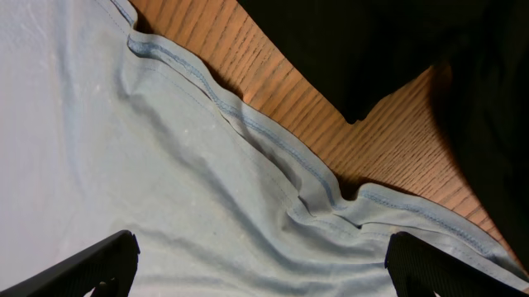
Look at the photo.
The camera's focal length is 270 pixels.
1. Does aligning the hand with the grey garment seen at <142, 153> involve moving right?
No
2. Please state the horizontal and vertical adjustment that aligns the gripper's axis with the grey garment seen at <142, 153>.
Left by 10.8cm, down by 3.4cm
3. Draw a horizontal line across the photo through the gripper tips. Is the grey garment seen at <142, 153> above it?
Yes
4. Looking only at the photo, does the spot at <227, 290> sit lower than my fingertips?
Yes
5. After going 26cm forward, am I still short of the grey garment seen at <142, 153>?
No
